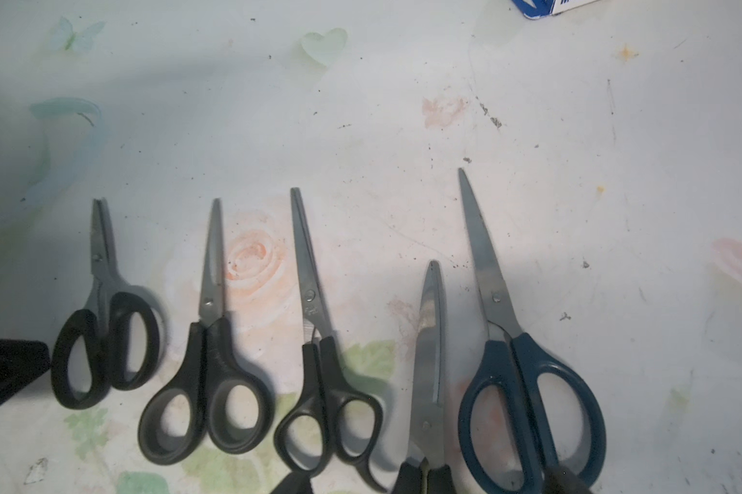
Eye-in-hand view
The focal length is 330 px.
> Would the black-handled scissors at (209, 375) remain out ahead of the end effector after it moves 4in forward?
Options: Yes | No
No
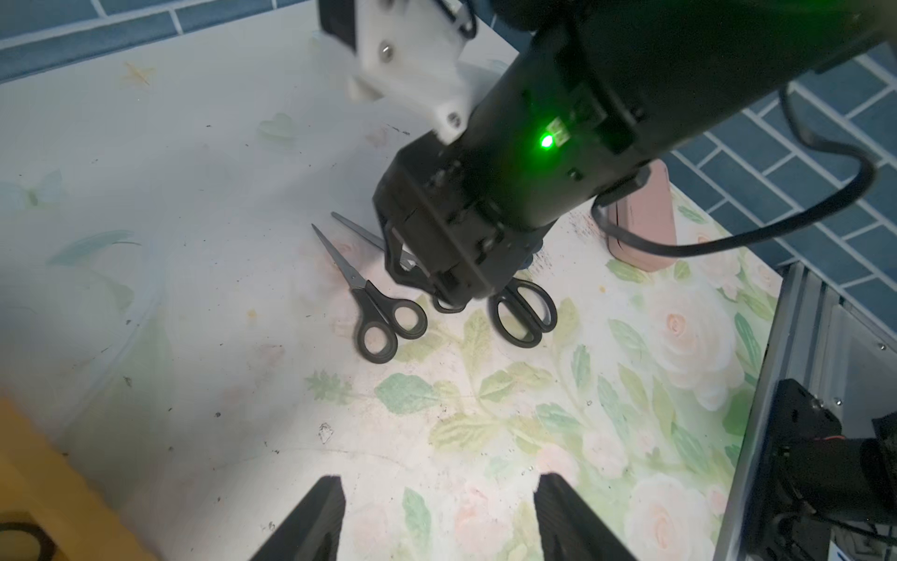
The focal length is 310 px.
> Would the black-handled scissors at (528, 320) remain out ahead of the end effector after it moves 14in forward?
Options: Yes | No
No
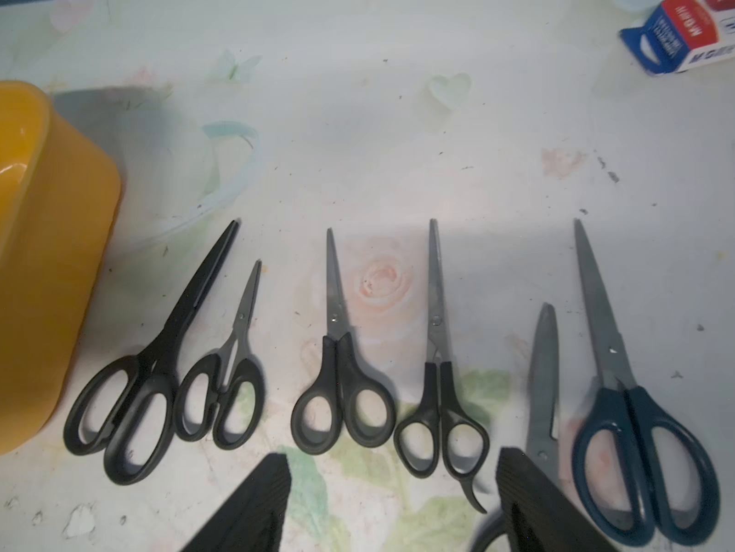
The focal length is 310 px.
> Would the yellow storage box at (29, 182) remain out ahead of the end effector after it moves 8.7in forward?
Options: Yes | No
No
